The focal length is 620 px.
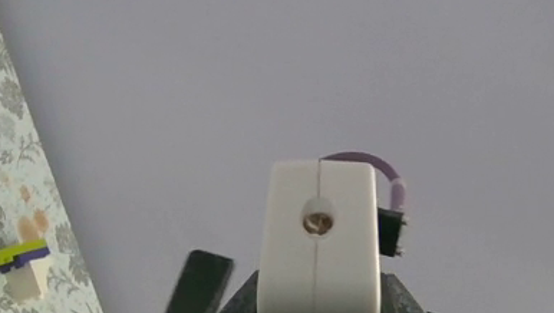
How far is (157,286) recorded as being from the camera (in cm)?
88.4

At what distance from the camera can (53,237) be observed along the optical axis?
814mm

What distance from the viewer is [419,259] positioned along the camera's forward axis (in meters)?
0.831

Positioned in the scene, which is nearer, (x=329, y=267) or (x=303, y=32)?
(x=329, y=267)

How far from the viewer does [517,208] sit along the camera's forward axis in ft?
2.669

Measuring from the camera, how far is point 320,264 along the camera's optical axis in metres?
0.100

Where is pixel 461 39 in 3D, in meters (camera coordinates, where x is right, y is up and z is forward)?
(0.252, 0.159, 0.834)

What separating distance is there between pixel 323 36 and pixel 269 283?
0.788 meters

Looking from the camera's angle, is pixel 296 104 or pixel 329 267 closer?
pixel 329 267

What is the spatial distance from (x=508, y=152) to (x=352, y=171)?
0.768 m

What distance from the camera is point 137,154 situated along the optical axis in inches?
35.20

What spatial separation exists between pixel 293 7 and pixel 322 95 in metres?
0.127

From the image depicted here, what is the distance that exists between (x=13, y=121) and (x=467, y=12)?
61.3 cm

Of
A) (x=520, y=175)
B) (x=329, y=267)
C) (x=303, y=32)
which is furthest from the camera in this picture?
(x=303, y=32)

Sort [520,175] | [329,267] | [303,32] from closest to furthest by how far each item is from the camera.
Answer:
[329,267] < [520,175] < [303,32]

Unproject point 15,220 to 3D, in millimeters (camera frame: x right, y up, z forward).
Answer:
(-302, -76, 744)

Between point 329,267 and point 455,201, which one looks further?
point 455,201

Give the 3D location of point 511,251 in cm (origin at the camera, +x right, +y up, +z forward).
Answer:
(32.3, -13.0, 81.2)

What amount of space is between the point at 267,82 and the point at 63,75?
0.947ft

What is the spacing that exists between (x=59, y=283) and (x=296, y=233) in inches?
29.19

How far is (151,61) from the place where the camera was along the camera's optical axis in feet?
2.939

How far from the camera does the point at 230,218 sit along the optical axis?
2.864 feet

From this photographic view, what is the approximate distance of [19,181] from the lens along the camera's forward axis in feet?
2.587
